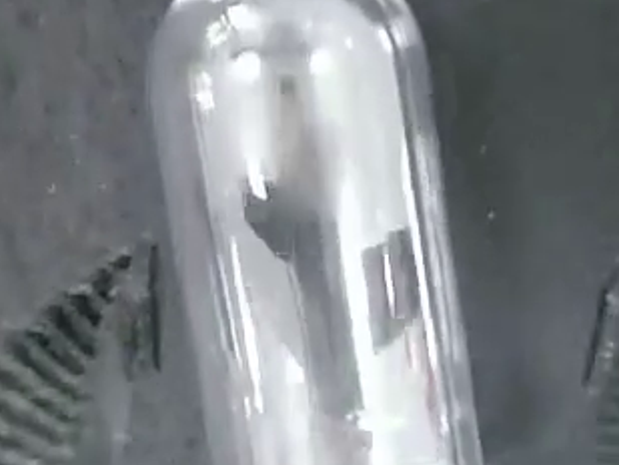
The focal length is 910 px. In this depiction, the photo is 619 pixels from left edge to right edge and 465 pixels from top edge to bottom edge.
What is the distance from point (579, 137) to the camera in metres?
0.16

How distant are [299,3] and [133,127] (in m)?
0.05

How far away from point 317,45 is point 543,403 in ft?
0.28

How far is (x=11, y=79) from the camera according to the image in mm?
155

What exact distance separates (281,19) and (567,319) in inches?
3.09

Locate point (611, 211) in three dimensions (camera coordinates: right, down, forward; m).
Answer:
(0.052, -0.004, 0.162)

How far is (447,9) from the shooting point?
0.502ft

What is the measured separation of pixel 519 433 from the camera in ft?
0.56

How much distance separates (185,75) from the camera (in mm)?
124

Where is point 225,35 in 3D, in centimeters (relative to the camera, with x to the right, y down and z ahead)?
(-1.2, -2.8, 12.5)

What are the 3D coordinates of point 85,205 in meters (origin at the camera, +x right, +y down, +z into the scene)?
(-0.040, -0.005, 0.161)

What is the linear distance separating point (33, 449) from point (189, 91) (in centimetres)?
5.2

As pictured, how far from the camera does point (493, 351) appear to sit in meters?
0.17

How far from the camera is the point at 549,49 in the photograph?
0.15 metres

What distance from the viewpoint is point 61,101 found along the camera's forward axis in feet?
0.51

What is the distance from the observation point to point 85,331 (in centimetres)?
11.0
